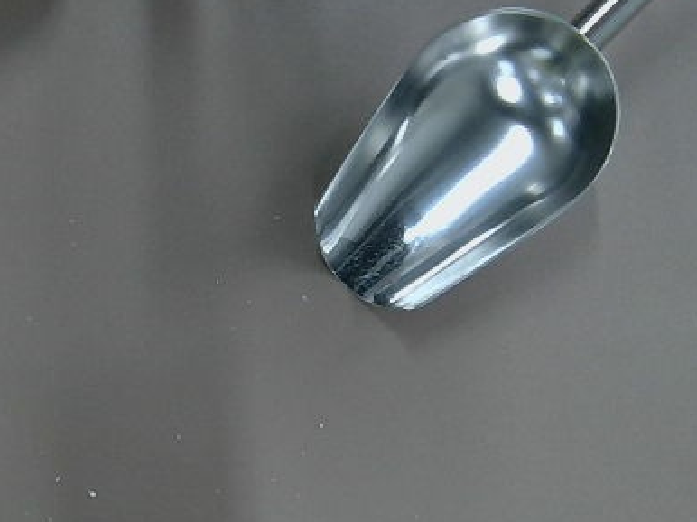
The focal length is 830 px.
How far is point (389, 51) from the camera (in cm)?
42.2
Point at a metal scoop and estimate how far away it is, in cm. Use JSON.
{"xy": [490, 136], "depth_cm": 38.5}
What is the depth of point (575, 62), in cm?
37.2
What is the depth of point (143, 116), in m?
0.433
